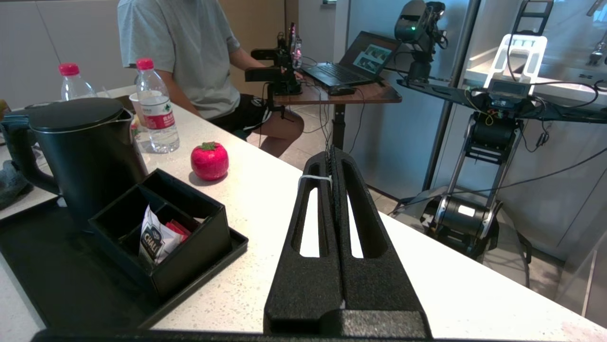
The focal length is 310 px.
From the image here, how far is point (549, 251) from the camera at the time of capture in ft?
4.588

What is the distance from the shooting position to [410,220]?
4.717 ft

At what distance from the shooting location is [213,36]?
134.3 centimetres

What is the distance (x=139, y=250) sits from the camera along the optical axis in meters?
0.412

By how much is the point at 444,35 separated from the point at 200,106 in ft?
3.648

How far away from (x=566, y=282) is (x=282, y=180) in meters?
1.241

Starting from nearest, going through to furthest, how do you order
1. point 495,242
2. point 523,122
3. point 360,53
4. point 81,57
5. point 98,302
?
point 98,302
point 523,122
point 495,242
point 360,53
point 81,57

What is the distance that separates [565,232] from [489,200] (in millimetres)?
536

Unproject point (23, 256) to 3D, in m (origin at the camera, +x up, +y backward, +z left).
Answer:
(-0.132, -0.465, 0.431)

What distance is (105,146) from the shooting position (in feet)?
1.482

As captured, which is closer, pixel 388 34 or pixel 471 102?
pixel 471 102

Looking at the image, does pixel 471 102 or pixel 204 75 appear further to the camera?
pixel 204 75

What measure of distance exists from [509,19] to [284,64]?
1170 mm

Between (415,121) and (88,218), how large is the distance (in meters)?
1.485

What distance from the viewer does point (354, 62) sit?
1.527 m

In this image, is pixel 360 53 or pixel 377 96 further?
pixel 360 53

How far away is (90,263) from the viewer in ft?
1.479

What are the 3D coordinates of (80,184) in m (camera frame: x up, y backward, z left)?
(-0.022, -0.457, 0.338)

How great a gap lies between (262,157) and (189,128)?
283 mm

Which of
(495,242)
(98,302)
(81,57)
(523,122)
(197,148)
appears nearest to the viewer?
(98,302)

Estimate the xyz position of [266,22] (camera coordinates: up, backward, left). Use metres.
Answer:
(1.430, -2.978, 0.384)

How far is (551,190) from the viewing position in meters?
1.293

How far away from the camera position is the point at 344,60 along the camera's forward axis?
5.270 feet
